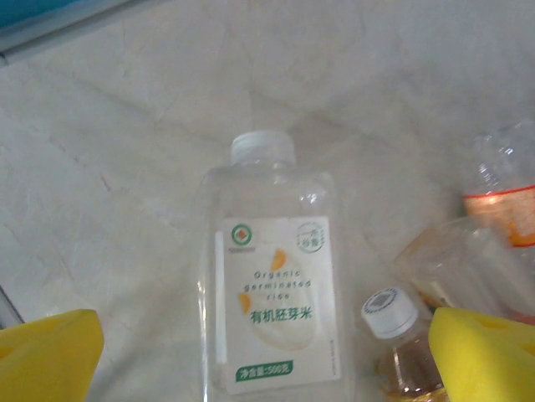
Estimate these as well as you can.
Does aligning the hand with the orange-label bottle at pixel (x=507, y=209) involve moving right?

Yes

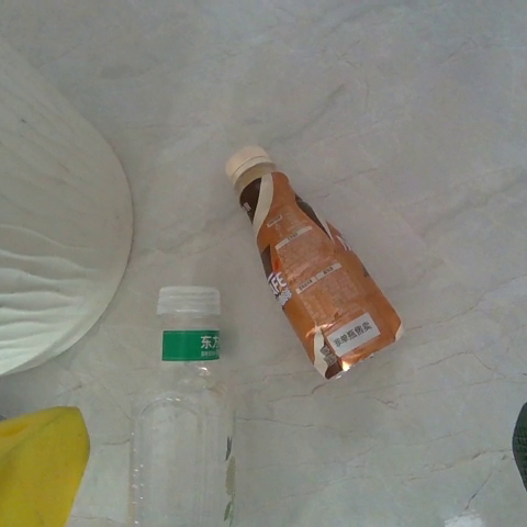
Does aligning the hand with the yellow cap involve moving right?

No

